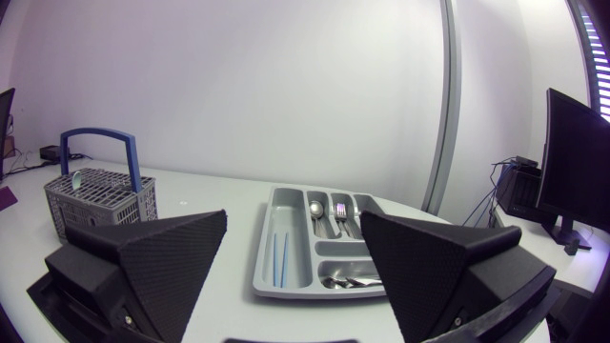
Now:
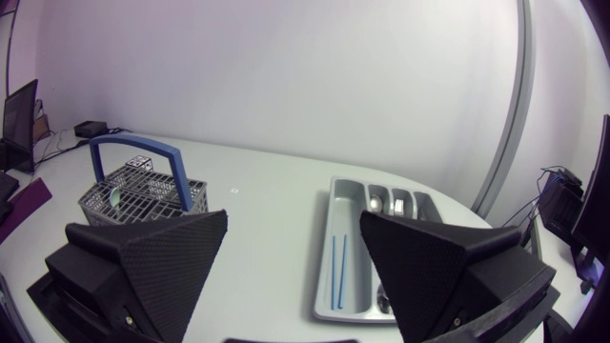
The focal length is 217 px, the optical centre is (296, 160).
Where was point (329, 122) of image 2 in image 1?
[270, 143]
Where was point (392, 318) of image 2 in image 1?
[337, 291]
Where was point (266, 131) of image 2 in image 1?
[214, 156]
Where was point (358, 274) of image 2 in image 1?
[300, 260]
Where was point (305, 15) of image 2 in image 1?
[248, 47]
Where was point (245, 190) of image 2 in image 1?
[193, 202]
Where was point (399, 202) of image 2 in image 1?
[341, 206]
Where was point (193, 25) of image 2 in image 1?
[152, 56]
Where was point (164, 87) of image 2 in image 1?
[123, 114]
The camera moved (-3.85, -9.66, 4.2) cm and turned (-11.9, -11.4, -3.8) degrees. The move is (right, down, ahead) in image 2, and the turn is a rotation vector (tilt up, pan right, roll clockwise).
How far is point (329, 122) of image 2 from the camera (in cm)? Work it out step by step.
Same point in image 1: (270, 143)
Lens distortion: small
Without the rotation = (270, 143) rotated by (11.9, 11.4, 3.8) degrees = (316, 96)
Parallax in y = 96 - 122 = -26 px
Pixels from centre = 96 - 160 = -64 px
Depth = (focal length · move down - pixels from centre · move ahead) / parallax = (217 · (-9.66) - (-64) · 4.2) / (-26) = (-2096.22 - (-268.8)) / (-26) = -1827.42 / (-26) = 70.3 cm
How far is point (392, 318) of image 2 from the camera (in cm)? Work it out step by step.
Same point in image 1: (337, 291)
Lens distortion: too large to triangulate
Estimated depth ≈ 22.2 cm
